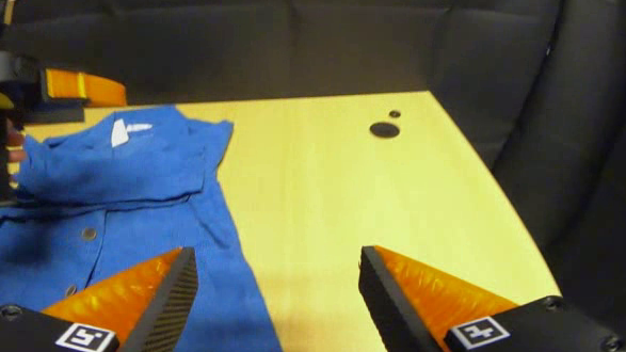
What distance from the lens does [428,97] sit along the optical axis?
2.300 ft

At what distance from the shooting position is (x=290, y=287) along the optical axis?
36.3 cm

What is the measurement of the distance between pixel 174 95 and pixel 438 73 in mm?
593

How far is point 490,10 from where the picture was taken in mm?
585

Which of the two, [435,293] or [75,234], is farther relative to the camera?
[75,234]

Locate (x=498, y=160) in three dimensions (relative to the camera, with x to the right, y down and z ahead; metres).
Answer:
(0.524, -0.021, 0.863)

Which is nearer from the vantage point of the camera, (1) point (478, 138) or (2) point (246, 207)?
(2) point (246, 207)

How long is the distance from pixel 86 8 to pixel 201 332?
0.682m

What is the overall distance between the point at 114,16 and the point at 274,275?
0.610 meters

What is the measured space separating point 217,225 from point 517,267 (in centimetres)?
39.2

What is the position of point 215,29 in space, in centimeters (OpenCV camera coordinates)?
(-18.1, -31.4, 57.3)

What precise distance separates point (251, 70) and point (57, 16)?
45.9cm

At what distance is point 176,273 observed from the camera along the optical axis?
0.415 ft

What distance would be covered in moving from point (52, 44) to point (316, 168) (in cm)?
65.0

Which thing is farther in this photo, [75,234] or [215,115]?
[215,115]

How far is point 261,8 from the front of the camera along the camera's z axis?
550 millimetres

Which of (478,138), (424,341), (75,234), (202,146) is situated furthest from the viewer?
(478,138)

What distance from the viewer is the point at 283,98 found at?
71.1 centimetres

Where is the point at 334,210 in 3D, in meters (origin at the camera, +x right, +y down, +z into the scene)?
(0.029, 0.054, 0.459)

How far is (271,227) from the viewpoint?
0.437 meters

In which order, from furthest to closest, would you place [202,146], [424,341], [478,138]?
[478,138], [202,146], [424,341]

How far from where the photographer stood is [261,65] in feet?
2.118

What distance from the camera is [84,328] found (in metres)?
0.072
